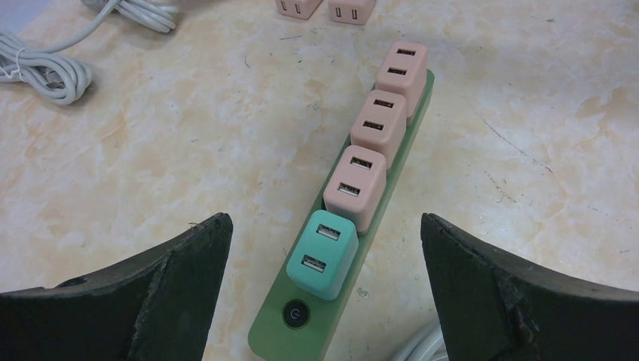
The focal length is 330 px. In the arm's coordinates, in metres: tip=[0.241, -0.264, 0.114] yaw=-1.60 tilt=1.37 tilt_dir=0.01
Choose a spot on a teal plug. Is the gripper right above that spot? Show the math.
Teal plug: at (322, 256)
Going straight down, the gripper lands at: (333, 238)
Gap right in the picture ≈ -0.006 m
Gap up in the picture ≈ -0.008 m
Picture right, in the arm's axes = (cos(yaw), sin(yaw)) = (cos(-1.60), sin(-1.60)) = (-0.029, -1.000)
Picture up, in the arm's axes = (-sin(yaw), cos(yaw)) = (1.000, -0.029)
Move = gap right · picture right + gap up · picture up = -0.006 · (-0.029, -1.000) + (-0.008) · (1.000, -0.029) = (-0.008, 0.006) m
Goal = tip + move = (0.241, -0.264) + (-0.008, 0.006) = (0.233, -0.258) m
Length of the move = √((-0.008)² + 0.006²) = 0.010 m
Lined up (within 0.02 m)? 0.010 < 0.02, so yes
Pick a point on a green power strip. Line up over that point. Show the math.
Green power strip: at (280, 342)
Going straight down, the gripper lands at: (333, 238)
Gap right in the picture ≈ -0.041 m
Gap up in the picture ≈ -0.046 m
Picture right, in the arm's axes = (cos(yaw), sin(yaw)) = (cos(-1.60), sin(-1.60)) = (-0.029, -1.000)
Picture up, in the arm's axes = (-sin(yaw), cos(yaw)) = (1.000, -0.029)
Move = gap right · picture right + gap up · picture up = -0.041 · (-0.029, -1.000) + (-0.046) · (1.000, -0.029) = (-0.045, 0.042) m
Goal = tip + move = (0.241, -0.264) + (-0.045, 0.042) = (0.196, -0.222) m
Length of the move = √((-0.045)² + 0.042²) = 0.062 m
Lined up before the move (within 0.02 m)? 0.062 ≥ 0.02, so no
